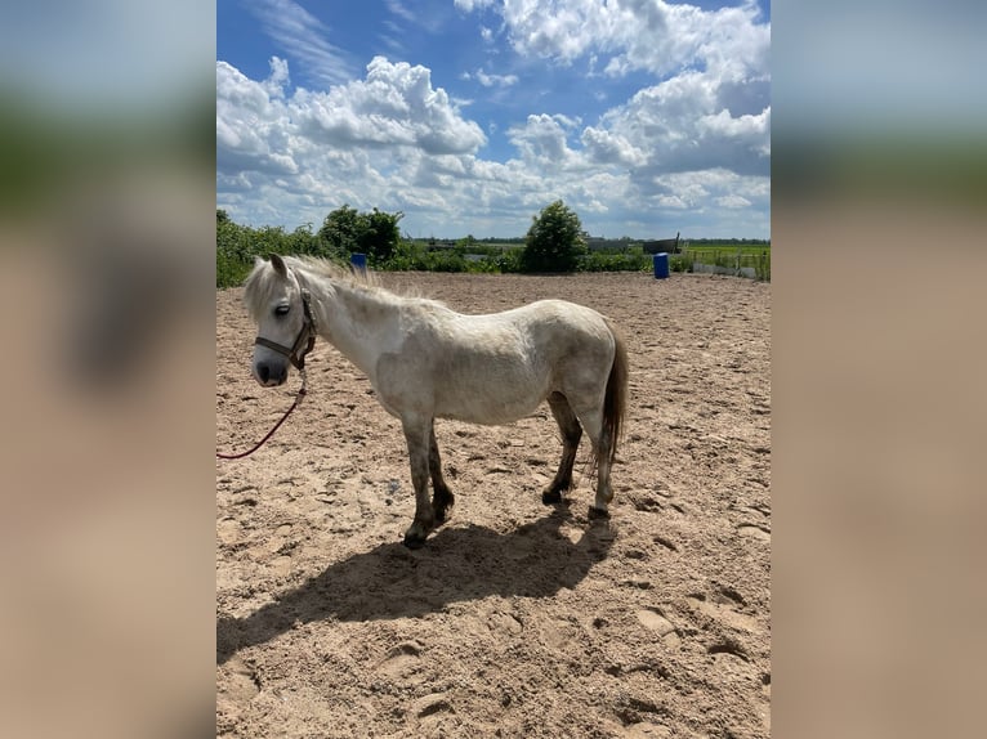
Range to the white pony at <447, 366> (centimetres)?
239.9 centimetres.
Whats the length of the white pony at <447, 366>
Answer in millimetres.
1550 millimetres.
